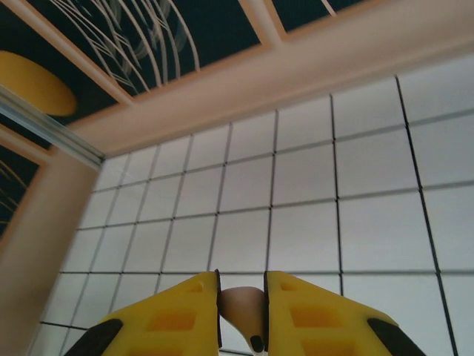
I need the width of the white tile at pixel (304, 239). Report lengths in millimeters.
About 92 millimeters, judging by the image.
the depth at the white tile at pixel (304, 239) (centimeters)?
The camera is 39.9 centimeters from the white tile at pixel (304, 239).
